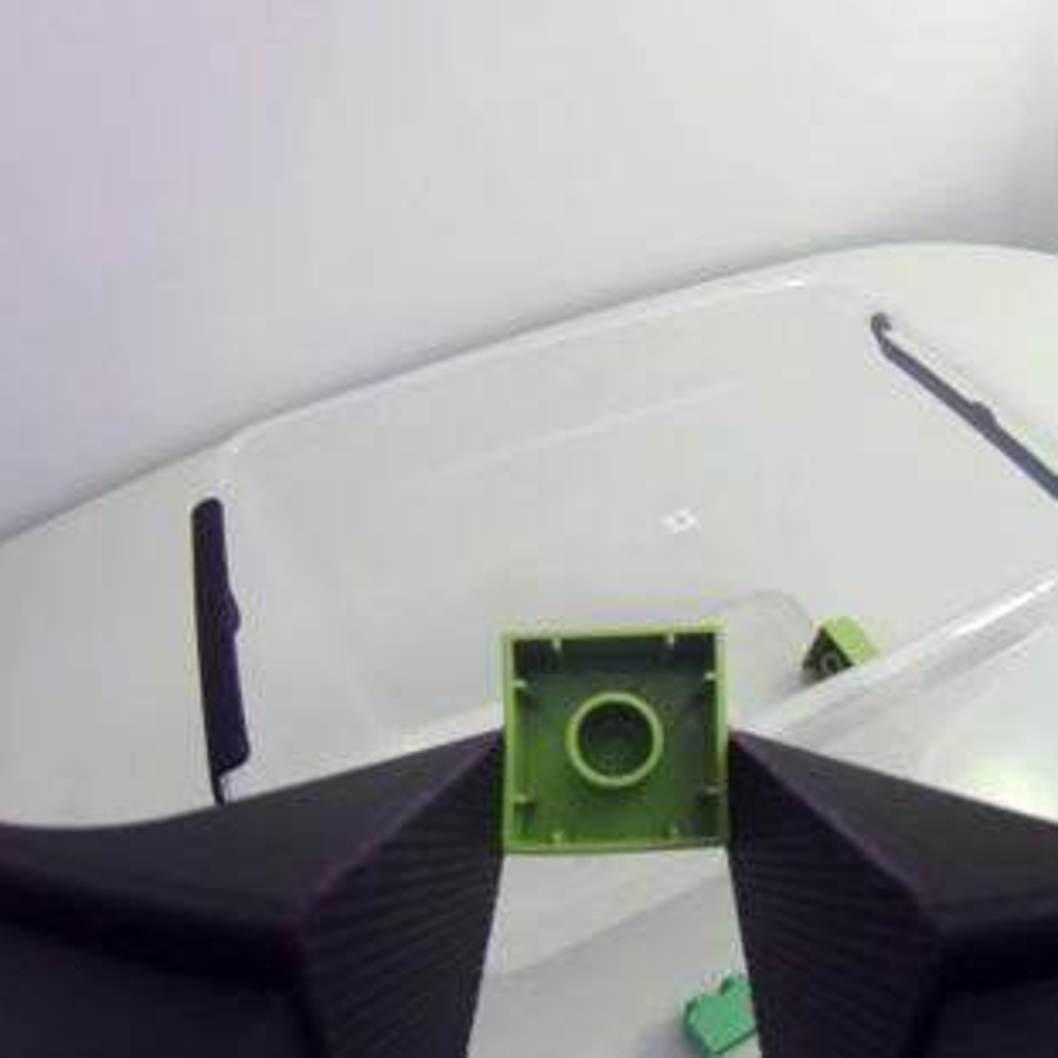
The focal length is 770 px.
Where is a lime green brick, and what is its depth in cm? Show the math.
Pixel: (614, 739)
Edges: (614, 631), (614, 848)
Size in pixels = 848 - 631 = 217 px
Actual size ≈ 3.1 cm
Distance = focal length · actual size / size in pixels = 770 · 3.1 / 217 = 11.0 cm
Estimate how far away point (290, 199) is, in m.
0.482
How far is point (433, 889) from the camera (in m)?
0.068
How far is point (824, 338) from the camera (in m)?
0.329
